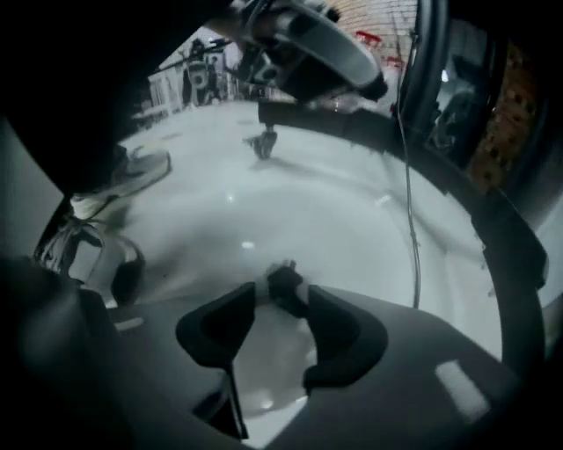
pixel <322, 321> depth value = 3 inches
